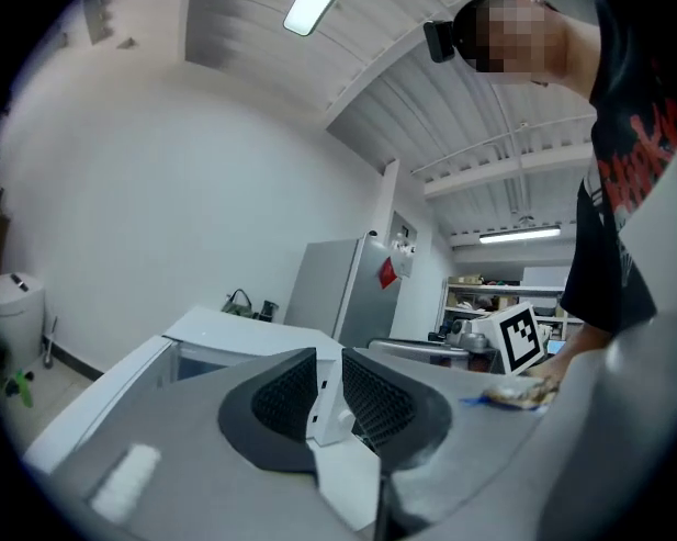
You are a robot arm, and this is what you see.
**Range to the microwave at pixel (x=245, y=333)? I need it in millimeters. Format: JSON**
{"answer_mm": 365}

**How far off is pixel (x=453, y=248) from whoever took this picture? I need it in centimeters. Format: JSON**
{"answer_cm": 306.7}

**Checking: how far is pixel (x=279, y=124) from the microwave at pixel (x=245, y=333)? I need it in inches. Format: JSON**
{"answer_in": 64.2}

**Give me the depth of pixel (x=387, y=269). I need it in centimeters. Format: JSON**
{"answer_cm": 94.2}

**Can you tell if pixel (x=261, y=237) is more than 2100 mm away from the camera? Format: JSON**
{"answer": false}

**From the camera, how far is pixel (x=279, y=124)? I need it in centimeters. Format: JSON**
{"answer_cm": 111.2}

